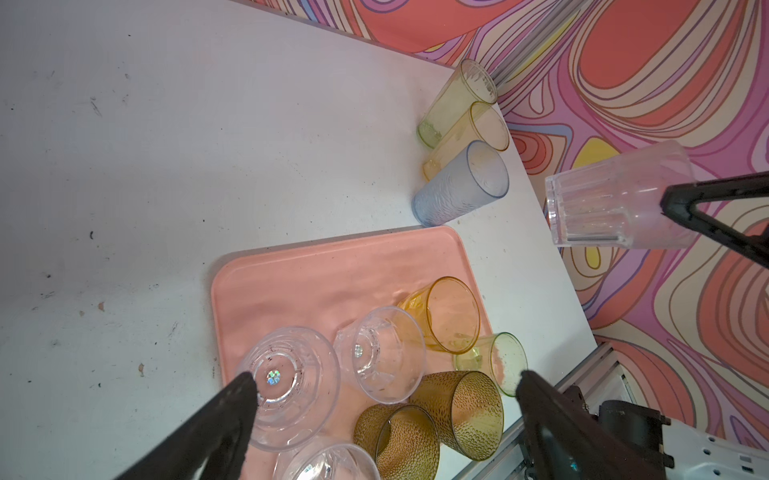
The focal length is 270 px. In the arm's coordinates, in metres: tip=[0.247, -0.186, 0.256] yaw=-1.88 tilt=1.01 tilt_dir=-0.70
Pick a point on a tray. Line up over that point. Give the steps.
Tray: at (316, 287)
Spot straight below the gripper: (269, 374)
Gap right in the picture ≈ 0.040 m
Gap up in the picture ≈ 0.091 m
Picture right, in the arm's axes = (cos(yaw), sin(yaw)) = (cos(-1.88), sin(-1.88)) = (-0.304, -0.953)
Picture up, in the arm's axes = (-sin(yaw), cos(yaw)) = (0.953, -0.304)
Move = gap right × picture right + gap up × picture up = 0.040 × (-0.304, -0.953) + 0.091 × (0.953, -0.304) = (0.075, -0.066) m
Goal = tip + move = (0.247, -0.186) + (0.075, -0.066) = (0.322, -0.252) m
Length of the move = √(0.075² + (-0.066)²) = 0.100 m
Lined up already (within 0.02 m)? 0.100 ≥ 0.02, so no
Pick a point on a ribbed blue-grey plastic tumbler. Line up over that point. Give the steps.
Ribbed blue-grey plastic tumbler: at (471, 182)
Spot straight below the gripper: (269, 374)
Gap right in the picture ≈ 0.190 m
Gap up in the picture ≈ 0.209 m
Picture right, in the arm's axes = (cos(yaw), sin(yaw)) = (cos(-1.88), sin(-1.88)) = (-0.304, -0.953)
Picture up, in the arm's axes = (-sin(yaw), cos(yaw)) = (0.953, -0.304)
Move = gap right × picture right + gap up × picture up = 0.190 × (-0.304, -0.953) + 0.209 × (0.953, -0.304) = (0.141, -0.245) m
Goal = tip + move = (0.247, -0.186) + (0.141, -0.245) = (0.388, -0.431) m
Length of the move = √(0.141² + (-0.245)²) = 0.283 m
Lined up already (within 0.02 m)? 0.283 ≥ 0.02, so no
